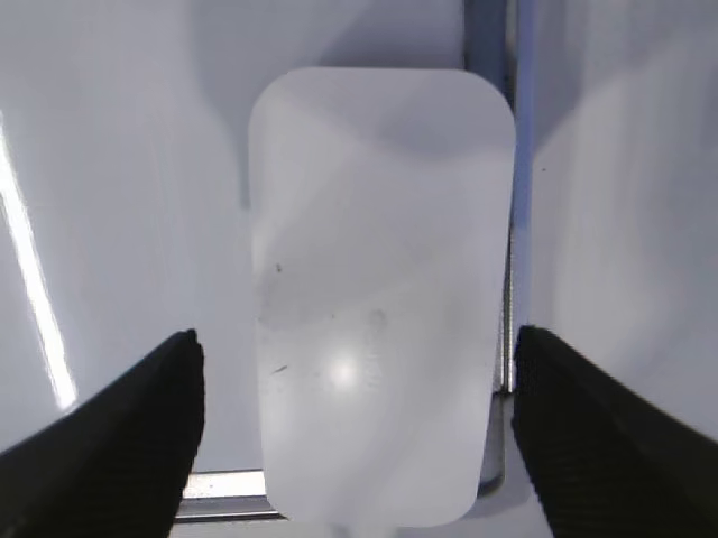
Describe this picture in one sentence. A smooth white rectangular object with rounded corners is seen up close against a pale grey background, with a dark gripper finger on either side near the bottom.
Looking at this photo, what's the depth of the point at (180, 175)? 162 millimetres
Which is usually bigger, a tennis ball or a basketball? A basketball
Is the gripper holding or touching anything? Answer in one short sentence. It doesn't appear to be gripping anything, as its fingers are open.
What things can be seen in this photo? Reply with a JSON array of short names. ["white rounded rectangular object", "two dark gripper fingers", "pale grey surface"]
